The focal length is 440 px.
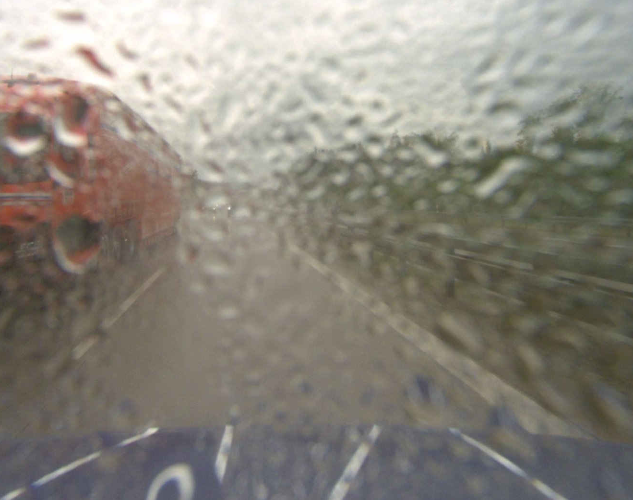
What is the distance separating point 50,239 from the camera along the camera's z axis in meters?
5.68

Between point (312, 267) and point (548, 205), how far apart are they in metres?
24.0

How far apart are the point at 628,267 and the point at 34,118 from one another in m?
13.8

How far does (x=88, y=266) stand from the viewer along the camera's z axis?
7.37m

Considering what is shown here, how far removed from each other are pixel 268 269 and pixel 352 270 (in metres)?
1.95

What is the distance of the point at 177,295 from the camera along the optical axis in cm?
746

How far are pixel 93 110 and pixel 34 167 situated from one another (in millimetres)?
1936

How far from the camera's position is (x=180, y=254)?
12747mm

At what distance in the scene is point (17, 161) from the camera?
280 inches

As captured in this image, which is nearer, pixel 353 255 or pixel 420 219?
pixel 353 255

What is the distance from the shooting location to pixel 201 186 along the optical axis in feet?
10.6

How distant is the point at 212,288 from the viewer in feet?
24.1

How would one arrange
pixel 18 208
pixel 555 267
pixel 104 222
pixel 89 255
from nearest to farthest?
pixel 18 208
pixel 89 255
pixel 104 222
pixel 555 267

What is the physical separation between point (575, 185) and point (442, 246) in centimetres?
2392

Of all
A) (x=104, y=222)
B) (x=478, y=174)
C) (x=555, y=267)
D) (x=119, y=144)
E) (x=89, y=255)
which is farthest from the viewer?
(x=478, y=174)

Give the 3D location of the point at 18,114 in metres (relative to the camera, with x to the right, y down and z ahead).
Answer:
(-4.38, -1.96, 5.53)

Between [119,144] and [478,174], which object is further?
[478,174]

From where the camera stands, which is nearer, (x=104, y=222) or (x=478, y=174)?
(x=104, y=222)

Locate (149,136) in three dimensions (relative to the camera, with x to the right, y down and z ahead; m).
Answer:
(-5.38, -3.57, 12.85)

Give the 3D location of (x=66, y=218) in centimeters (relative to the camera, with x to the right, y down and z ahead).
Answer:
(-392, -46, 618)

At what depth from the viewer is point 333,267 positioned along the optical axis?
10343 mm

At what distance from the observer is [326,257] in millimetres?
12936

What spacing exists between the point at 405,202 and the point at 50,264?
46.6 metres
